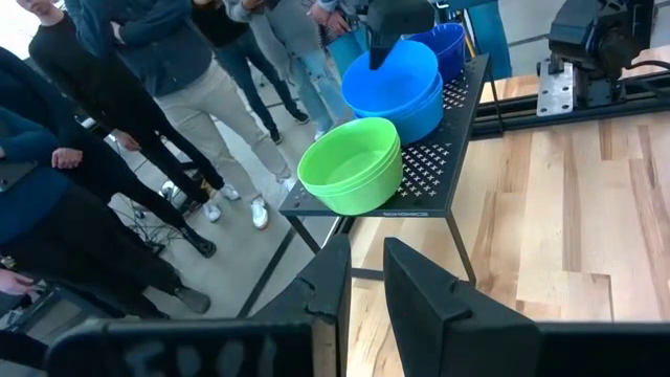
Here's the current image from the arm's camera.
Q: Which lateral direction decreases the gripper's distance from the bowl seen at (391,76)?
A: right
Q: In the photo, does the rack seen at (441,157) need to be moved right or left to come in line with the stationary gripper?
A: left
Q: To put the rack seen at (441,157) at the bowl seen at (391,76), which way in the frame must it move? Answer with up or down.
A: up
